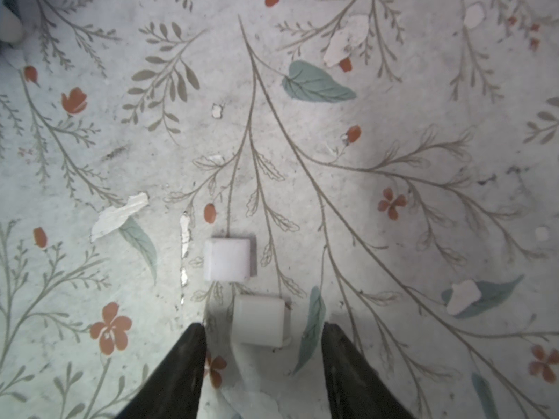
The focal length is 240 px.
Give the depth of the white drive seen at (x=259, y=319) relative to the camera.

100 millimeters

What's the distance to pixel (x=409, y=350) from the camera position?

105 millimeters

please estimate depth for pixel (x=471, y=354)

106 millimeters

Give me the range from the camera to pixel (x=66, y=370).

97 millimeters

